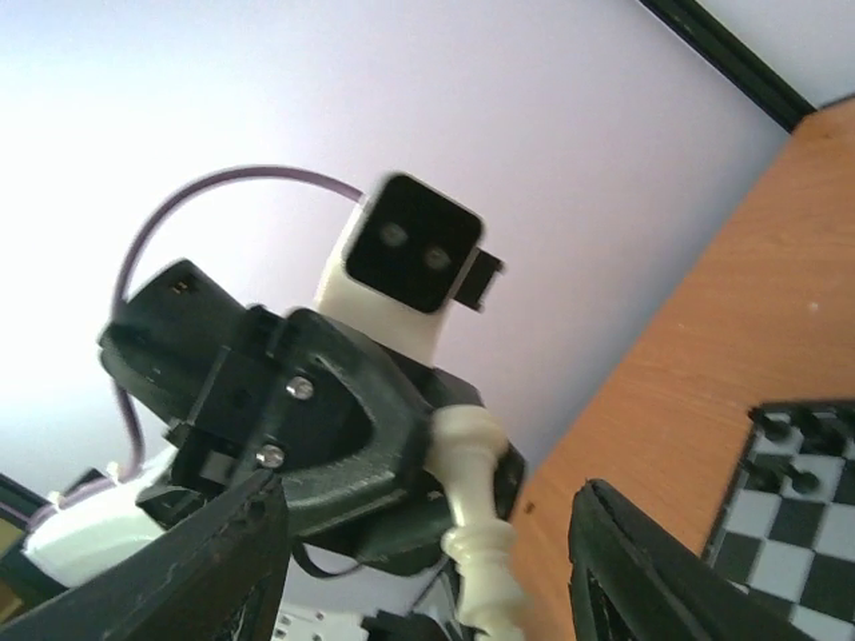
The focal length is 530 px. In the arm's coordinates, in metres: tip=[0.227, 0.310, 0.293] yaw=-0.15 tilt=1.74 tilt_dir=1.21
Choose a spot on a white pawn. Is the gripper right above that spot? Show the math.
White pawn: pixel (470, 441)
Spot straight below the gripper: (463, 516)
Offset right in the picture ≈ 0.009 m
Offset up in the picture ≈ 0.009 m
Picture right, in the arm's axes = (cos(yaw), sin(yaw)) = (cos(-0.15), sin(-0.15)) = (0.989, -0.149)
Picture up, in the arm's axes = (-sin(yaw), cos(yaw)) = (0.149, 0.989)
Move = offset right × picture right + offset up × picture up = 0.009 × (0.989, -0.149) + 0.009 × (0.149, 0.989) = (0.010, 0.008) m
New position = tip + move = (0.227, 0.310) + (0.010, 0.008) = (0.237, 0.318) m
Distance to move = √(0.010² + 0.008²) = 0.013 m
Lined up (within 0.02 m)? 0.013 < 0.02, so yes
